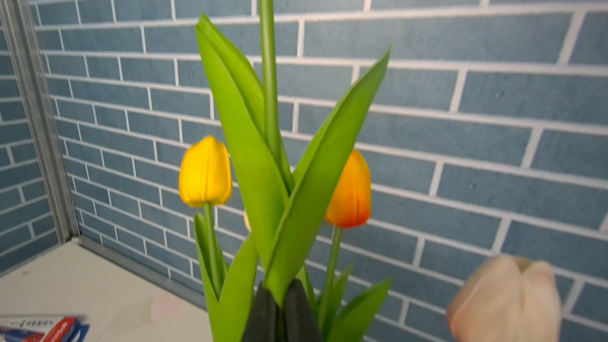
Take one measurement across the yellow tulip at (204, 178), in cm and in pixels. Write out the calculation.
True size ≈ 3.7 cm
Edge pixels: (203, 138), (206, 202)
Apparent size = sqrt((206 - 203)^2 + (202 - 138)^2) = 64 px
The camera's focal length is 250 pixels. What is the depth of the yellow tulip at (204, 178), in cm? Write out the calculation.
Distance from the camera = focal length * true size / apparent size = 250 * 3.7 / 64 = 14.5 cm
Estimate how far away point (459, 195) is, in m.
0.244
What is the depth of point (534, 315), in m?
0.091
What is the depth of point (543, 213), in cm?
21.9
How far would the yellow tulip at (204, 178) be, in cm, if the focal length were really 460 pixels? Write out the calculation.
Distance from the camera = focal length * true size / apparent size = 460 * 3.7 / 64 = 26.6 cm
